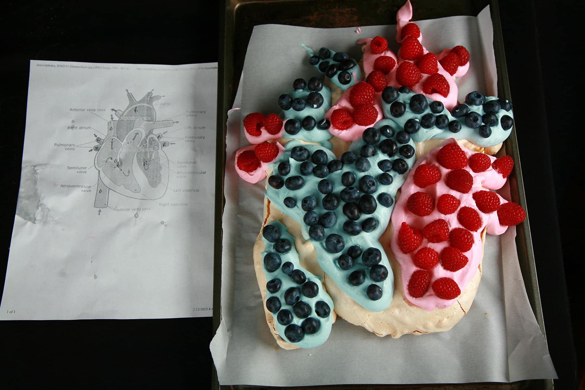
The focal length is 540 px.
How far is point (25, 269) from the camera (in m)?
0.647
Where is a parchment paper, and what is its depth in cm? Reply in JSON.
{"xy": [348, 344], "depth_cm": 57.6}
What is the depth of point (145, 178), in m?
0.675
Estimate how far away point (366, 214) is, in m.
0.543
